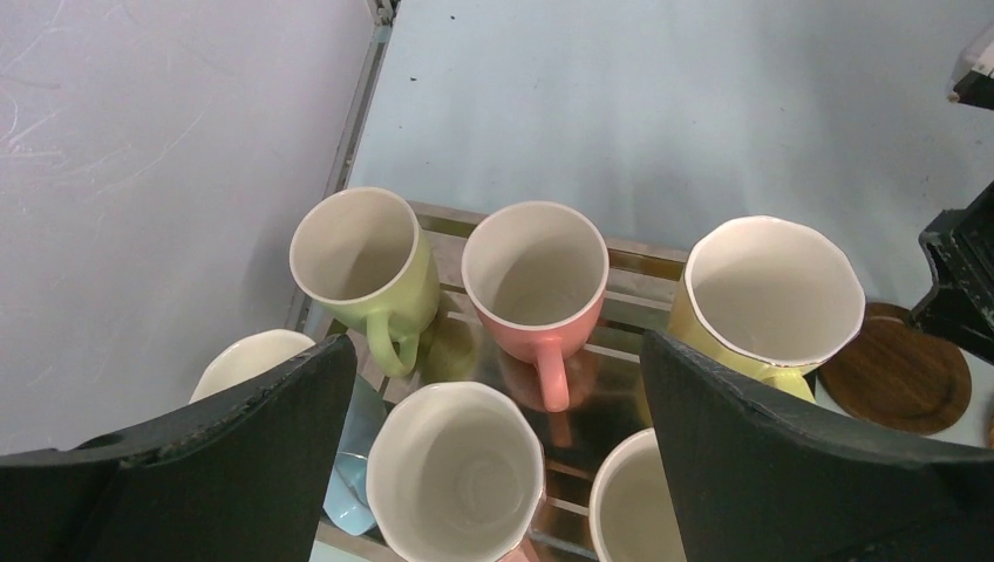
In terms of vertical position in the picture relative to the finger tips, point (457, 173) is further up.
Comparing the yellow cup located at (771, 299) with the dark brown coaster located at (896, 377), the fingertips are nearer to the yellow cup.
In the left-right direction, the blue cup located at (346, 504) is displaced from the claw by 2.8 in to the left.
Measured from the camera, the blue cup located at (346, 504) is 9.3 in away.
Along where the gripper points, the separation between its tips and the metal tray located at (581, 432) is 2.3 in.
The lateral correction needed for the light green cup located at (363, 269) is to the left.
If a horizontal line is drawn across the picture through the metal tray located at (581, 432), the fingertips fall above it.
